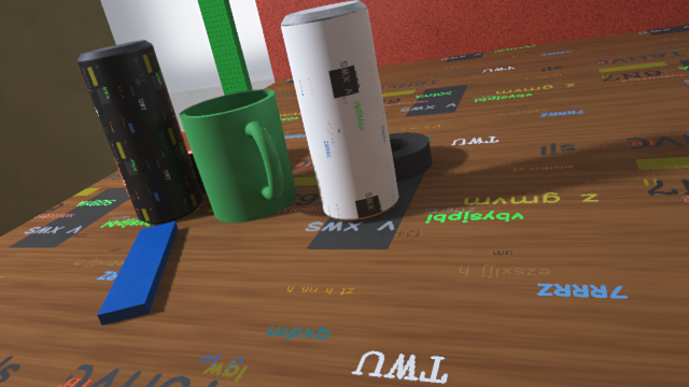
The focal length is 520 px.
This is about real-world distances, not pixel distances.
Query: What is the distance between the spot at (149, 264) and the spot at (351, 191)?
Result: 14 cm
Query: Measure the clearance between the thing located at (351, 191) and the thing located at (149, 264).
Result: 11 cm
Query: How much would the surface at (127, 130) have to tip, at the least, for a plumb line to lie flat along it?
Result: 0°
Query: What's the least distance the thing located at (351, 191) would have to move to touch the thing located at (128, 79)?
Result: 11 cm
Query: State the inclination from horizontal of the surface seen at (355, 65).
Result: 90°
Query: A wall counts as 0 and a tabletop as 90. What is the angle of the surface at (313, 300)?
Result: 90°
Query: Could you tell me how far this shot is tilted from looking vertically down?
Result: 67°
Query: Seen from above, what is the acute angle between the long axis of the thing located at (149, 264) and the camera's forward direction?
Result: 4°
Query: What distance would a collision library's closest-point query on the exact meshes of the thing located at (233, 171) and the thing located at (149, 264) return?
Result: 3 cm
